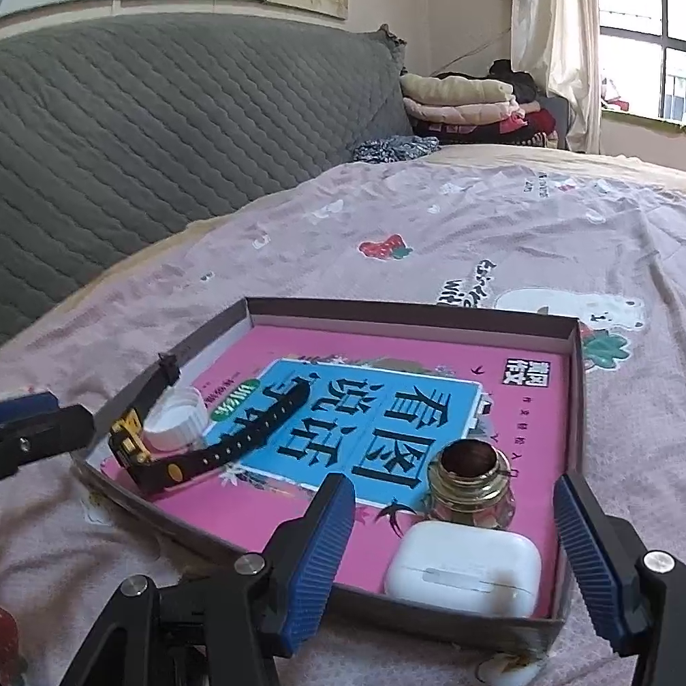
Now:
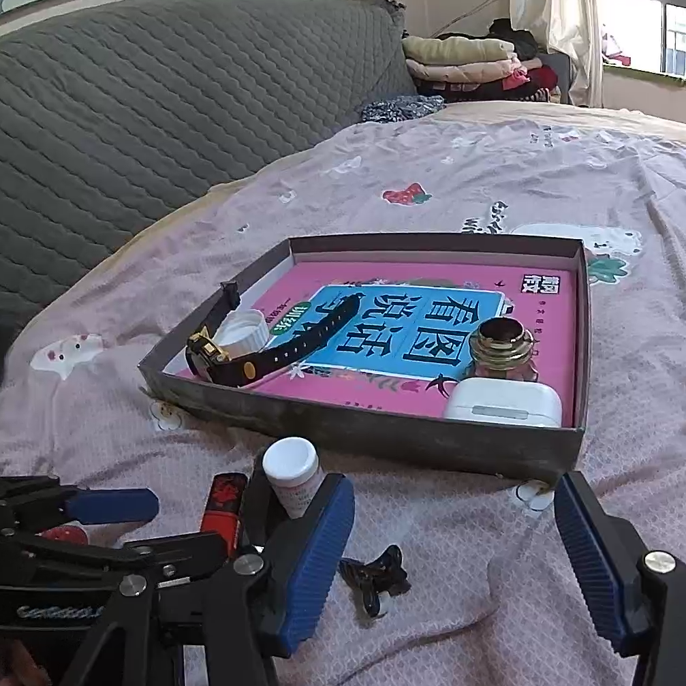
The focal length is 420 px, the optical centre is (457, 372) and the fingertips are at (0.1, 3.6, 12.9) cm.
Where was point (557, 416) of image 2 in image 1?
[533, 587]
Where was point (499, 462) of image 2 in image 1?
[454, 637]
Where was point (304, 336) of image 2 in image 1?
[241, 432]
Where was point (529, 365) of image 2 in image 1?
[505, 500]
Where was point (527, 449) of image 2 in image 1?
[491, 632]
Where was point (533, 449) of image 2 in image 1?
[498, 633]
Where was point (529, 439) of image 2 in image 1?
[492, 625]
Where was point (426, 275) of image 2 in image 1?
[393, 355]
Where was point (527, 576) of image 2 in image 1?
out of view
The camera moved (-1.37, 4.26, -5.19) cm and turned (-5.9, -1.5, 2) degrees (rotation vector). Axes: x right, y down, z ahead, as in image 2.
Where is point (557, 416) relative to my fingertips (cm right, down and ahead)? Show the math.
Match in image 1: (533, 587)
Lens distortion: too large to triangulate
Estimated depth: about 20.0 cm
Right of the camera = (x - centre x) * depth / focal length = (557 - 457) * 20.0 / 420 = 4.8 cm
Down from the camera = (y - centre y) * depth / focal length = (416 - 372) * 20.0 / 420 = 2.1 cm
Offset = (right, down, depth) - fingertips = (4.8, 2.1, 20.0) - (0.1, 3.6, 12.9) = (4.7, -1.5, 7.1) cm
Would closing now pinch that exact spot? no
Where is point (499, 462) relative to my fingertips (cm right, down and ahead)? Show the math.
Match in image 1: (454, 637)
Lens distortion: too large to triangulate
Estimated depth: about 19.8 cm
Right of the camera = (x - centre x) * depth / focal length = (499 - 457) * 19.8 / 420 = 2.0 cm
Down from the camera = (y - centre y) * depth / focal length = (462 - 372) * 19.8 / 420 = 4.2 cm
Offset = (right, down, depth) - fingertips = (2.0, 4.2, 19.8) - (0.1, 3.6, 12.9) = (1.9, 0.6, 6.9) cm
Would closing now pinch that exact spot? no
